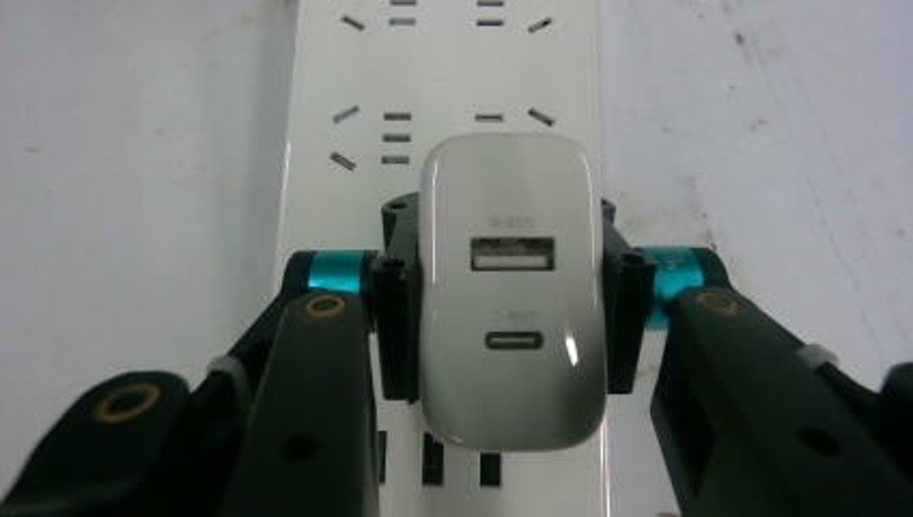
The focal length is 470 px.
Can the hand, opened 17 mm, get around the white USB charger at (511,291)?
No
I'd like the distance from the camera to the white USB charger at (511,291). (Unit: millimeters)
About 87 mm
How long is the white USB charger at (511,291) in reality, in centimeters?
About 6.0 cm
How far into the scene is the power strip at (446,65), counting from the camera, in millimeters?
About 132 mm
